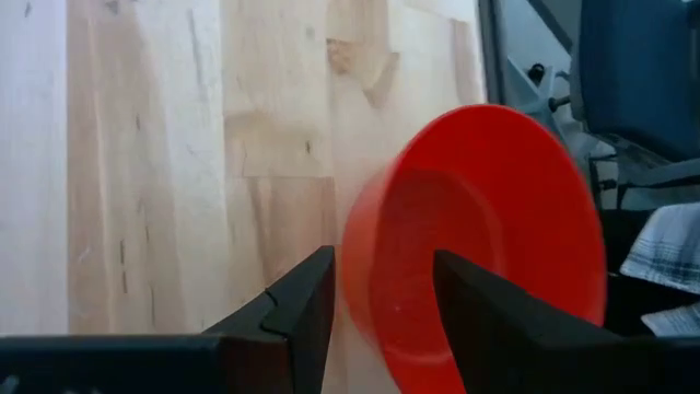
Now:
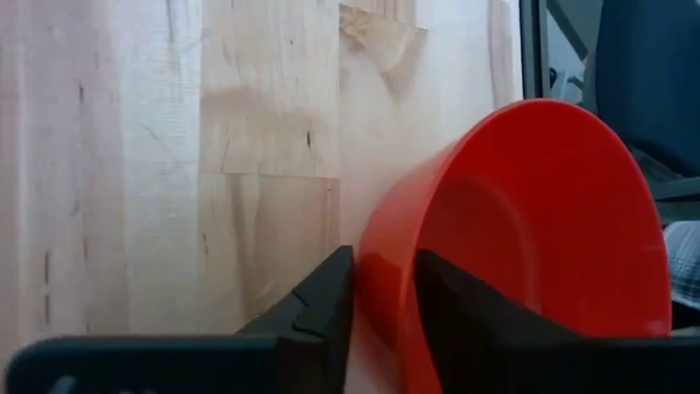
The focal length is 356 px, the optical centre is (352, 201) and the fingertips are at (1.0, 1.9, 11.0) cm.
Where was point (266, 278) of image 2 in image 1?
[280, 258]
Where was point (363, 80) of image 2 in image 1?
[349, 97]
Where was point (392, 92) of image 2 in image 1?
[373, 105]
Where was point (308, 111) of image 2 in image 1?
[306, 125]
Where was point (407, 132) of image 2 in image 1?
[387, 137]
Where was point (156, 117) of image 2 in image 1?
[192, 137]
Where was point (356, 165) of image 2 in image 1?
[346, 166]
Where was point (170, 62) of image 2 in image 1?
[199, 96]
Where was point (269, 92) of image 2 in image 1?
[274, 112]
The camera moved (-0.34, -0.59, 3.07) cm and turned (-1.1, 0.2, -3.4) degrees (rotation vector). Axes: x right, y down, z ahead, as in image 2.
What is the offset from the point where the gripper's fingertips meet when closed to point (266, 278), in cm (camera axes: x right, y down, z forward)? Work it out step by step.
Match in image 1: (280, 258)
Lens distortion: small
With the camera's turn undone = (280, 258) rotated by (1.1, -0.2, 3.4) degrees = (276, 247)
Parallax in y = 247 − 278 = -31 px
Pixels from centre = 247 − 201 = 46 px
Depth = (focal length × move down − pixels from centre × move ahead) / parallax = (356 × (-0.59) − 46 × 3.07) / (-31) = (-210.04 − 141.22) / (-31) = -351.26 / (-31) = 11.3 cm
Right of the camera = (x − centre x) × depth / focal length = (266 − 352) × 11.3 / 356 = -2.7 cm
Down from the camera = (y − centre y) × depth / focal length = (278 − 201) × 11.3 / 356 = 2.4 cm
Offset = (right, down, depth) − fingertips = (-2.7, 2.4, 11.3) − (1.0, 1.9, 11.0) = (-3.7, 0.5, 0.3) cm
If I closed now, would that point be between the fingertips? maybe
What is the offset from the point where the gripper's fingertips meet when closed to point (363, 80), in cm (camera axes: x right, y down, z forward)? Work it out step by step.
Match in image 1: (349, 97)
Lens distortion: small
With the camera's turn undone = (349, 97) rotated by (1.1, -0.2, 3.4) degrees = (354, 90)
Parallax in y = 90 − 80 = 10 px
Pixels from centre = 90 − 201 = -111 px
Depth = (focal length × move down − pixels from centre × move ahead) / parallax = (356 × (-0.59) − (-111) × 3.07) / 10 = (-210.04 − (-340.77)) / 10 = 130.73 / 10 = 13.1 cm
Right of the camera = (x − centre x) × depth / focal length = (363 − 352) × 13.1 / 356 = 0.4 cm
Down from the camera = (y − centre y) × depth / focal length = (80 − 201) × 13.1 / 356 = -4.5 cm
Offset = (right, down, depth) − fingertips = (0.4, -4.5, 13.1) − (1.0, 1.9, 11.0) = (-0.6, -6.4, 2.1) cm
If I closed now, would that point be between the fingertips? no
